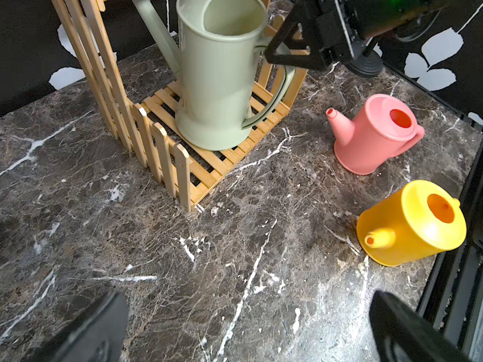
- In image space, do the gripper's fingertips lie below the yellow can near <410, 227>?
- Yes.
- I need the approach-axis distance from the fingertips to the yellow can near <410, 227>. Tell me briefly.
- 7.9 inches forward.
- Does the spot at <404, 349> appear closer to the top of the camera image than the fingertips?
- No.
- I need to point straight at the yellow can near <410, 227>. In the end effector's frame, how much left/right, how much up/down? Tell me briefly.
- Move the gripper 8.6 inches right and 5.5 inches down.
